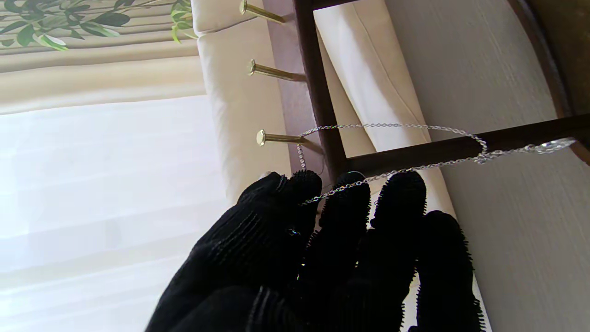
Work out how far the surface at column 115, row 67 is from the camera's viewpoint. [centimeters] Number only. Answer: 37.8
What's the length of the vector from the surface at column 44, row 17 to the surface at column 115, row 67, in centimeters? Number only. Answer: 16.7
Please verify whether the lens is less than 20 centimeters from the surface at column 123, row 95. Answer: No
